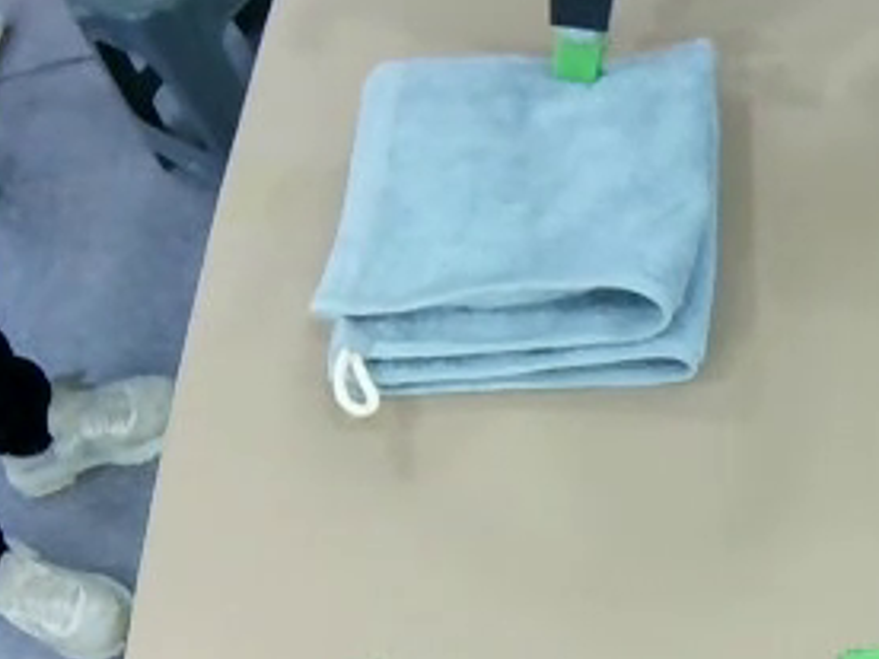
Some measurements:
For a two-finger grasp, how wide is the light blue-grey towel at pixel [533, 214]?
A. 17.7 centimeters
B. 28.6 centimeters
A
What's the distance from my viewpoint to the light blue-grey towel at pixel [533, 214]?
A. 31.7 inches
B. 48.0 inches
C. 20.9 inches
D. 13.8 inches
C
